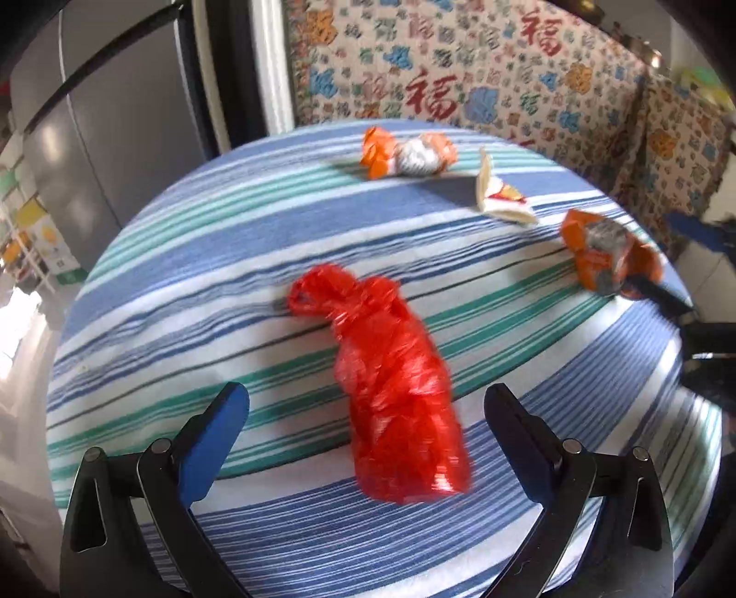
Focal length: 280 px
* **closest to lens, the striped round table seen at (184, 275) or the white wrapper seen at (502, 197):** striped round table
* **which nearer the patterned cloth seen at (506, 82) vs the crumpled red plastic bag seen at (391, 391):** crumpled red plastic bag
* **point (172, 140) distance from viewpoint (cm):** 50.2
* **point (209, 301)/point (306, 462) farther from lens:** point (209, 301)
